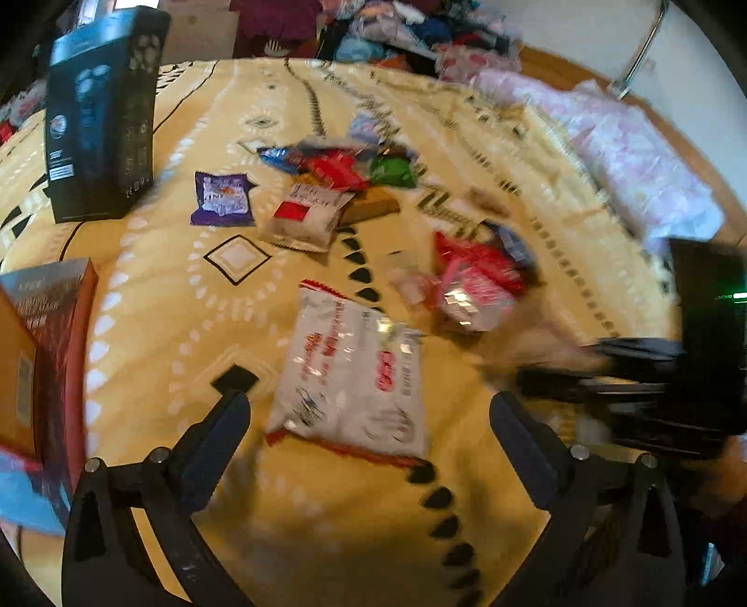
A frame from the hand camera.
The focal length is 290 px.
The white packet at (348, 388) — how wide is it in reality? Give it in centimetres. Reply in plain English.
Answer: I'd estimate 7.1 centimeters.
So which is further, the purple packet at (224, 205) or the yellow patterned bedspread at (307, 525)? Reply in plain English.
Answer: The more distant is the purple packet.
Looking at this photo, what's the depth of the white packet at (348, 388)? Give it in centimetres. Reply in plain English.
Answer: Depth: 13.5 centimeters.
